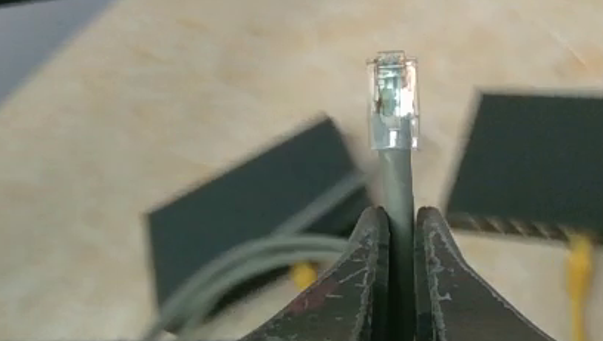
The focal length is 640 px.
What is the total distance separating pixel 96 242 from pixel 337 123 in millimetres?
215

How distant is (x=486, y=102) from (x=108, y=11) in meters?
0.517

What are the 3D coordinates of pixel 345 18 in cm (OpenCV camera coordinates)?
(4.1, -14.0, 58.7)

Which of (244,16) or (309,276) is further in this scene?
(244,16)

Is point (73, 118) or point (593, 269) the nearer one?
point (593, 269)

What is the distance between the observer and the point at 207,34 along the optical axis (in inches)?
26.22

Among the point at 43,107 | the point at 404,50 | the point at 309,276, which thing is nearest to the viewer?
the point at 309,276

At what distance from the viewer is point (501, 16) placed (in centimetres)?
50.0

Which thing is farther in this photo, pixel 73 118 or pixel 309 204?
pixel 73 118

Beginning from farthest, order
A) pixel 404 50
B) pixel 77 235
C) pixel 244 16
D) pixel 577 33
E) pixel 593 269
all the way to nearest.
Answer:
pixel 244 16
pixel 77 235
pixel 404 50
pixel 577 33
pixel 593 269

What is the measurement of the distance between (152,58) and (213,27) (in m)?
0.069

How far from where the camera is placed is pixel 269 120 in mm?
548

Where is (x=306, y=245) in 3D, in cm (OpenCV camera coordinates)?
(0.5, 4.8, 42.4)

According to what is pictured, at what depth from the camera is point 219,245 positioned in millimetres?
457

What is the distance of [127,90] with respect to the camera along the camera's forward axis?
66.6 cm

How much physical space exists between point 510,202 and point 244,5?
15.65 inches

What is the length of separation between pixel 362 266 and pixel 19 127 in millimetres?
671

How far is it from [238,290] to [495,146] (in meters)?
0.194

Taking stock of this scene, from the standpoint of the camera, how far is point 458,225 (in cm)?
39.1

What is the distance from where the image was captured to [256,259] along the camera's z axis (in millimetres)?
431

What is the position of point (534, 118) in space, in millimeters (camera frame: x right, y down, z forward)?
(152, -33, 398)

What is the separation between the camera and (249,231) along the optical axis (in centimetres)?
45.2

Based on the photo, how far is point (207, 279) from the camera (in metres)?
0.439
